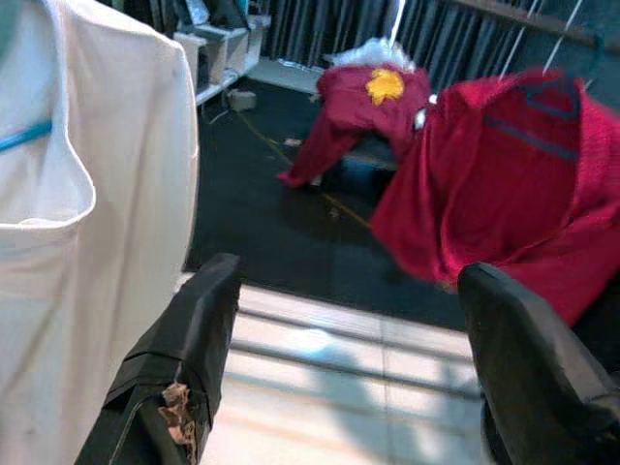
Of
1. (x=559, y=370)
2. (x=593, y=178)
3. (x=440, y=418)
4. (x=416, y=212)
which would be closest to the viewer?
(x=559, y=370)

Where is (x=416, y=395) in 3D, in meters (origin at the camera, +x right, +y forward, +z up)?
(0.296, 1.079, -0.466)

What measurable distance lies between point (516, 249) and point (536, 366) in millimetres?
650

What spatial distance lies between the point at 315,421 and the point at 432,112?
75.3 cm

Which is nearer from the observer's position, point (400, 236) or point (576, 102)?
point (576, 102)

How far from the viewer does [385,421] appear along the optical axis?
0.998 metres

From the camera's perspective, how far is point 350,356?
3.783 feet

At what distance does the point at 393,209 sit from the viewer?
0.794m

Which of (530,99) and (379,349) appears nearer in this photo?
(530,99)

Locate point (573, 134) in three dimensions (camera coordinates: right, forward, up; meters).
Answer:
(0.376, 0.557, 0.131)

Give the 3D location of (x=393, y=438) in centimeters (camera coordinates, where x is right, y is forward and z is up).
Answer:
(21.0, 96.4, -52.1)

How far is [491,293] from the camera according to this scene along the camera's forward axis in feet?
0.288

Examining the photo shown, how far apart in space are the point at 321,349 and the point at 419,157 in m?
0.678

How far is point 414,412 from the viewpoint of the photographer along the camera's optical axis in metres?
1.035

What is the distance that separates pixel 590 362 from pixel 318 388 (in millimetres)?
1052

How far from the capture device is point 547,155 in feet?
1.910

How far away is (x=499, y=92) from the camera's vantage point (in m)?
0.599

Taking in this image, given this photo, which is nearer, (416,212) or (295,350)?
(416,212)

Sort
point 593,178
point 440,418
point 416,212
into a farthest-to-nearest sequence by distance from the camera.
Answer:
point 440,418 → point 416,212 → point 593,178

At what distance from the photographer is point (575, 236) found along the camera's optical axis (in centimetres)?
55.3

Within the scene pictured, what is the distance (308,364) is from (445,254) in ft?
1.907

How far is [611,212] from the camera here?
1.715 ft

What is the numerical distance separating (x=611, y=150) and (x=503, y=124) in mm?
144
